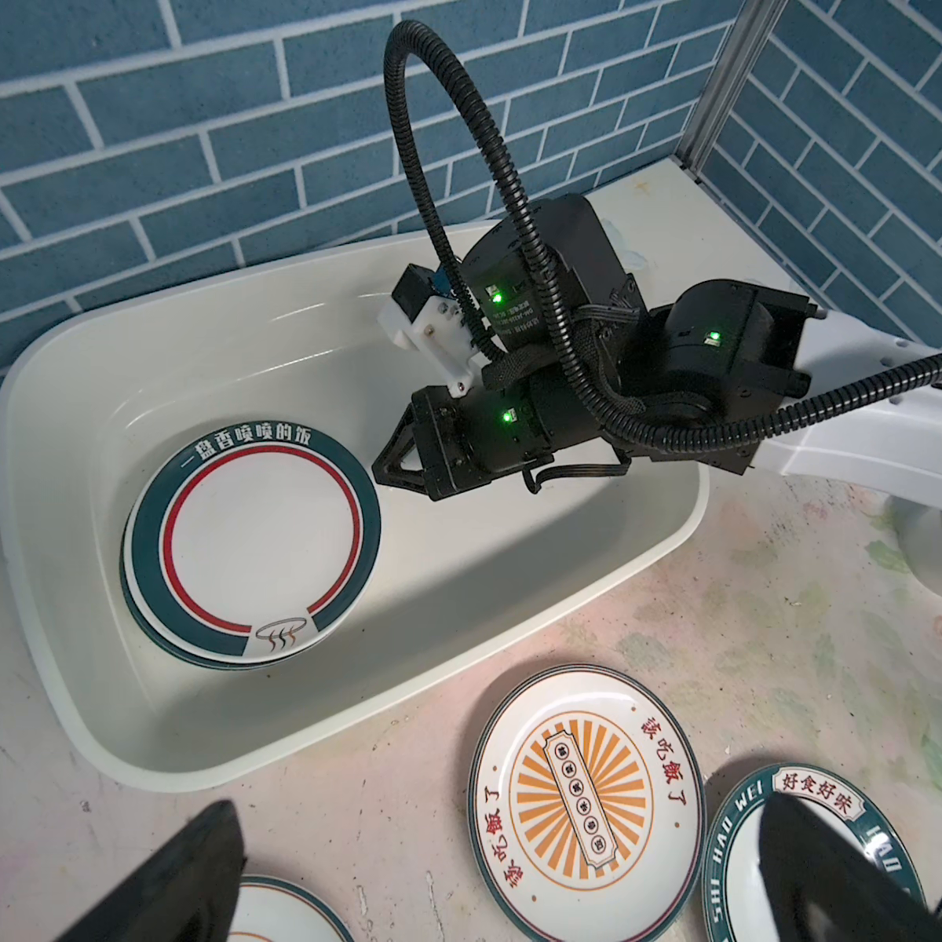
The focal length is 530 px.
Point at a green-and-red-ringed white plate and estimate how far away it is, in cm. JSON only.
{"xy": [253, 527], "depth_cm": 42.1}
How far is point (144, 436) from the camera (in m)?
0.431
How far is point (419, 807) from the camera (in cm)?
38.1
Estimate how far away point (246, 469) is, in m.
0.433
